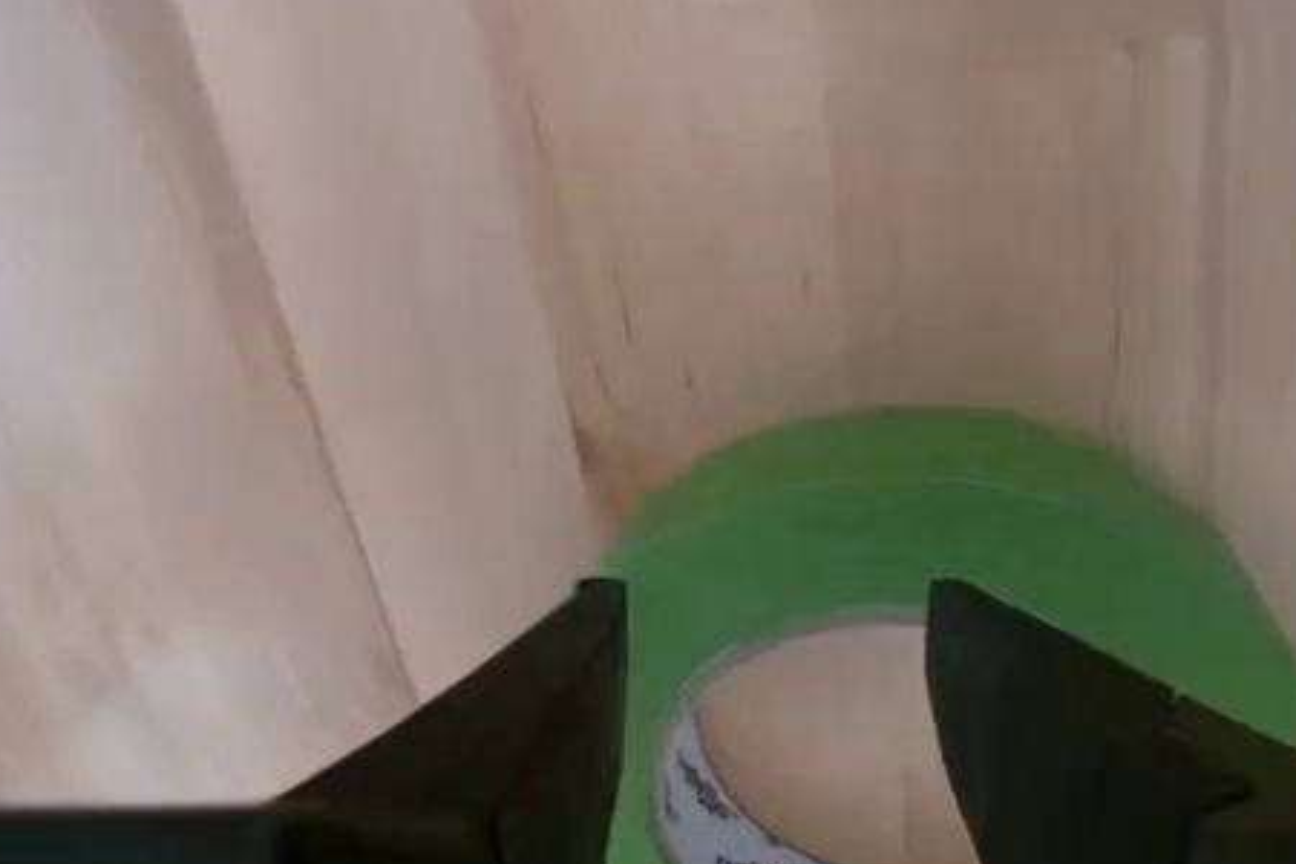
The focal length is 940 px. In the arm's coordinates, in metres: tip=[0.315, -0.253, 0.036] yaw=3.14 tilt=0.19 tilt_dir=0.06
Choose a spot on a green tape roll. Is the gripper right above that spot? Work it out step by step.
Green tape roll: at (853, 505)
Spot straight below the gripper: (799, 562)
Error right in the image ≈ 0.007 m
Error up in the image ≈ 0.009 m
Image right, in the arm's axes = (cos(yaw), sin(yaw)) = (cos(3.14), sin(3.14)) = (-1.000, 0.002)
Image up, in the arm's axes = (-sin(yaw), cos(yaw)) = (-0.002, -1.000)
Move = error right × image right + error up × image up = 0.007 × (-1.000, 0.002) + 0.009 × (-0.002, -1.000) = (-0.007, -0.009) m
Goal = tip + move = (0.315, -0.253) + (-0.007, -0.009) = (0.308, -0.262) m
Length of the move = √((-0.007)² + (-0.009)²) = 0.011 m
Lined up (within 0.02 m)? 0.011 < 0.02, so yes
